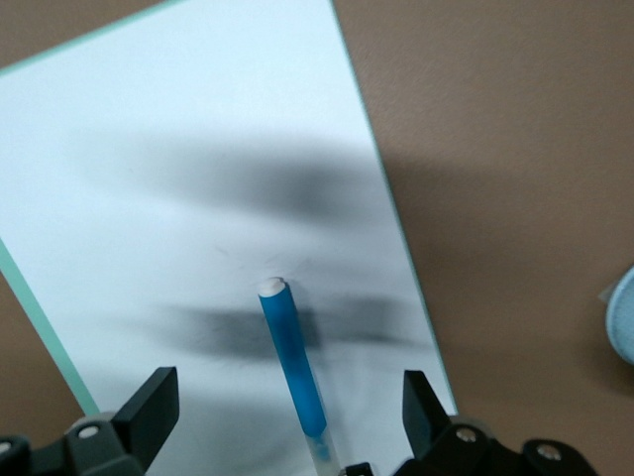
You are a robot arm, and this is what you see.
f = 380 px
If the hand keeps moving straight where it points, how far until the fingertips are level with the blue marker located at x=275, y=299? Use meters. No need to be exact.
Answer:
About 0.05 meters
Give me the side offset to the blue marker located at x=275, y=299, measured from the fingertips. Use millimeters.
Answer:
12 millimeters to the left
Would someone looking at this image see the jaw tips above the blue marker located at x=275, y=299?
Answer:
No
